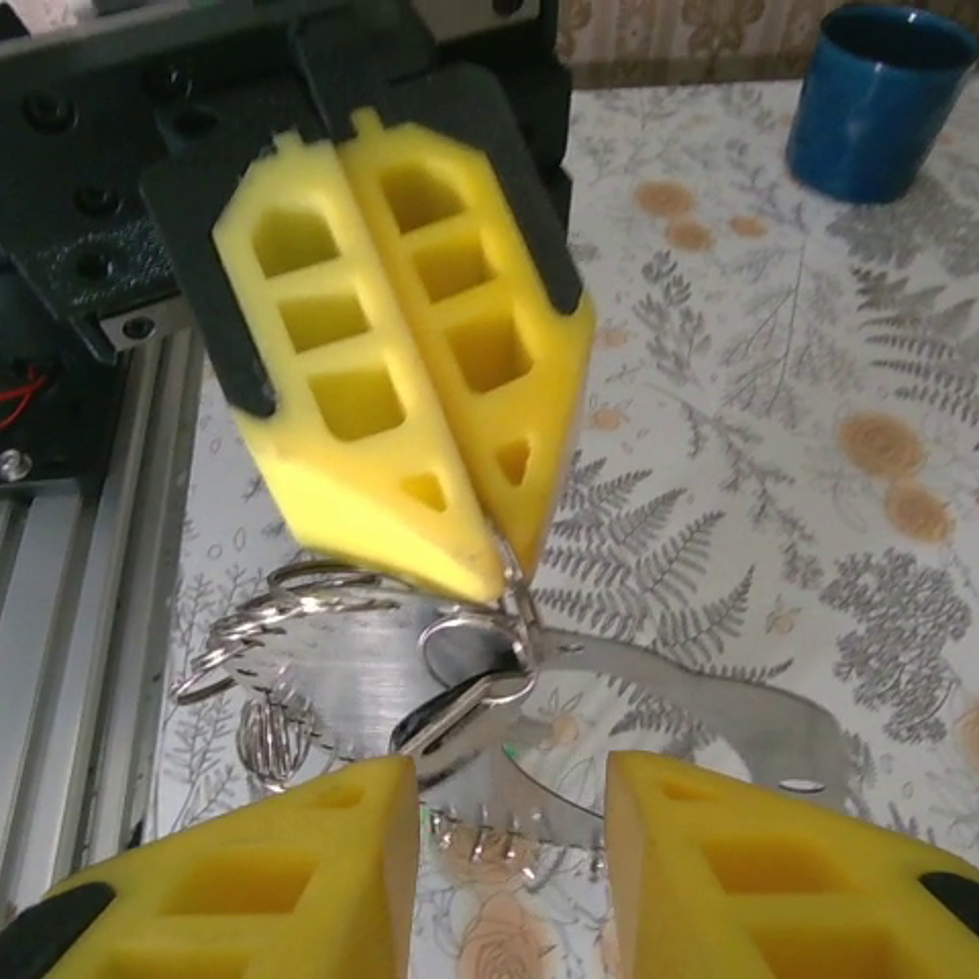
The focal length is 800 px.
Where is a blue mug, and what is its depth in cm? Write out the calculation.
Position in the image: (876, 102)
Edge pixels: (804, 81), (942, 124)
Span in pixels = sqrt((942 - 804)**2 + (124 - 81)**2) = 145 px
Actual span ~ 8.3 cm
Distance from the camera = focal length * actual span / span in pixels = 800 * 8.3 / 145 = 45.8 cm
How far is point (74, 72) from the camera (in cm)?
10.6
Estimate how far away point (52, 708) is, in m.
0.293
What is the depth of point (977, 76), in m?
0.612
